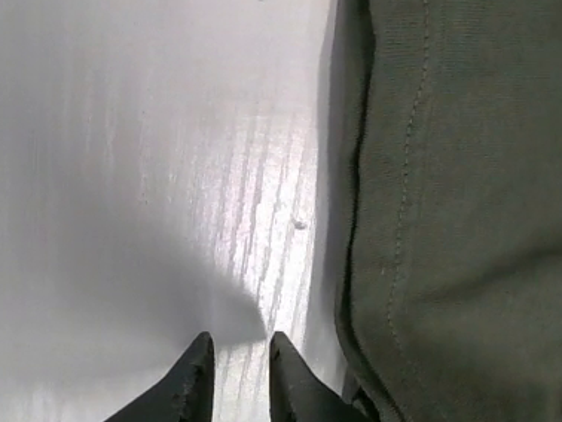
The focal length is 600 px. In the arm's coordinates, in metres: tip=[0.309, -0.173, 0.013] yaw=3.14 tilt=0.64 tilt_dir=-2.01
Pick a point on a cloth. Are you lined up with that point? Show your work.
Cloth: at (509, 183)
Spot straight below the gripper: (215, 340)
Gap right in the picture ≈ 0.078 m
Gap up in the picture ≈ 0.039 m
Picture right, in the arm's axes = (cos(yaw), sin(yaw)) = (cos(3.14), sin(3.14)) = (-1.000, 0.002)
Picture up, in the arm's axes = (-sin(yaw), cos(yaw)) = (-0.002, -1.000)
Move = gap right × picture right + gap up × picture up = 0.078 × (-1.000, 0.002) + 0.039 × (-0.002, -1.000) = (-0.078, -0.039) m
New position = tip + move = (0.309, -0.173) + (-0.078, -0.039) = (0.231, -0.212) m
Distance to move = √((-0.078)² + (-0.039)²) = 0.087 m
Lined up (within 0.02 m)? 0.087 ≥ 0.02, so no
